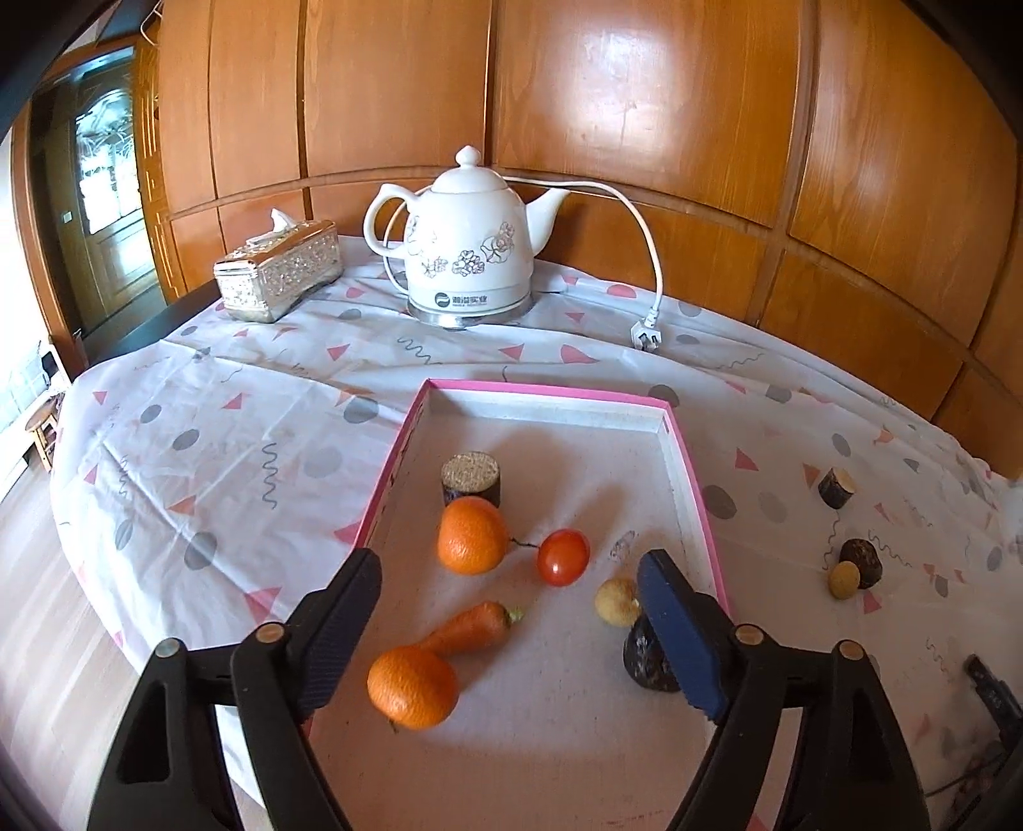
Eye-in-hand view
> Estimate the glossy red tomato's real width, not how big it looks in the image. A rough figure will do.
0.03 meters or so.
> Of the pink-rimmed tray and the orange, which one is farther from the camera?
It would be the pink-rimmed tray.
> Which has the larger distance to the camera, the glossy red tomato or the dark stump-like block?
Farther: the glossy red tomato
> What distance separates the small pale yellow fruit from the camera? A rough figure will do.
I'd say 0.18 meters.
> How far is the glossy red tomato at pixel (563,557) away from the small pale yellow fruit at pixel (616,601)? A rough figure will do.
Looks like 0.04 meters.
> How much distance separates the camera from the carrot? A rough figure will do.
That's 0.17 meters.
